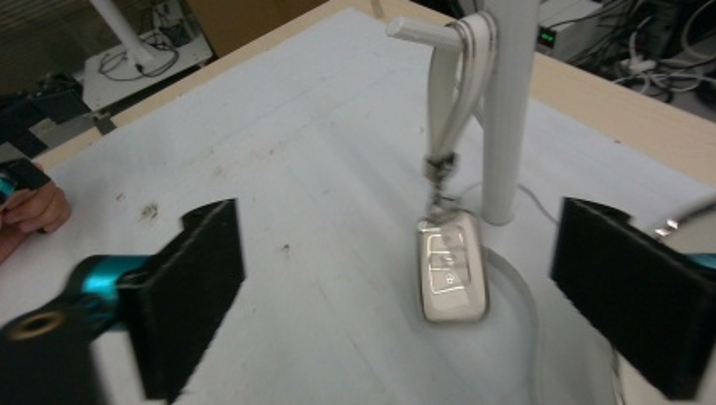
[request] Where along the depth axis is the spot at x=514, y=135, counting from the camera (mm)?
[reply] Approx. 181 millimeters
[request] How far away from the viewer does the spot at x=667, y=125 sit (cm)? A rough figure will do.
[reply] Approx. 26 centimeters
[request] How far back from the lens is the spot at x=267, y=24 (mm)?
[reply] Approx. 1635 millimeters
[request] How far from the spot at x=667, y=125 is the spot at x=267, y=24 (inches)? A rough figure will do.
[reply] Approx. 66 inches
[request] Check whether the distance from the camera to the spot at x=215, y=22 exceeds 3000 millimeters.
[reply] No
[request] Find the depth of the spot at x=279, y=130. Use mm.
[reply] Approx. 372 millimeters
